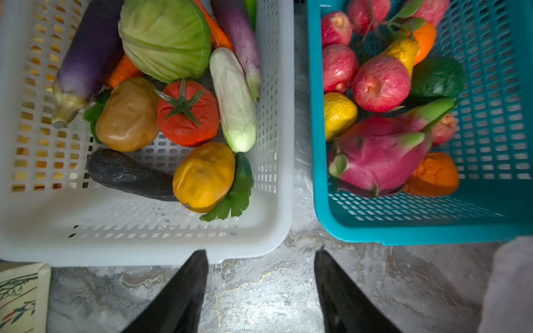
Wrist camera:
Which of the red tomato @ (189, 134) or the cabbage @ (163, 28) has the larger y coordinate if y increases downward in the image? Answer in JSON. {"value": "the red tomato"}
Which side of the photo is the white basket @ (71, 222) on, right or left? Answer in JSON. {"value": "left"}
